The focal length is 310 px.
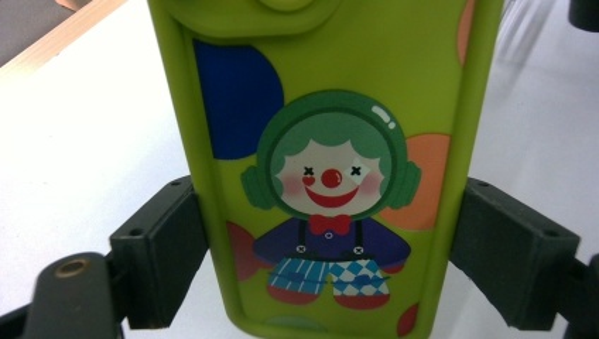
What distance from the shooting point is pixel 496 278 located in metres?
0.072

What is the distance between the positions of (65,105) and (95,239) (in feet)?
0.473

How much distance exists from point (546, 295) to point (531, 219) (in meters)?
0.016

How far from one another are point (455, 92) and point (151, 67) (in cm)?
28.3

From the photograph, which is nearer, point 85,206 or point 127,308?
point 127,308

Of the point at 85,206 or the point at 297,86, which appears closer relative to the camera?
the point at 297,86

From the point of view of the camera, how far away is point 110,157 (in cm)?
23.4

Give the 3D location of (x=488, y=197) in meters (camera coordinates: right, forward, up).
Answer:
(0.047, 0.075, -0.007)

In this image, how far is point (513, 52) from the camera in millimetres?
228

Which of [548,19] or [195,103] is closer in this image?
[195,103]

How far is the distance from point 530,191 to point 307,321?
0.157 metres

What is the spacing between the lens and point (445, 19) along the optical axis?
0.205 feet

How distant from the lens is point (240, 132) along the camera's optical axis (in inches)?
2.96

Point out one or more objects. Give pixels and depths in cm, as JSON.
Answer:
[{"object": "case", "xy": [332, 163], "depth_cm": 7.6}]

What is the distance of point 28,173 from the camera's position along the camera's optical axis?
0.237m

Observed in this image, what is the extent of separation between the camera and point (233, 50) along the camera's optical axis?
6.7cm

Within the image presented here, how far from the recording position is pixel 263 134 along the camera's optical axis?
2.94 inches

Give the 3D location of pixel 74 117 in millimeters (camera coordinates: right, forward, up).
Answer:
(-193, 261, 44)
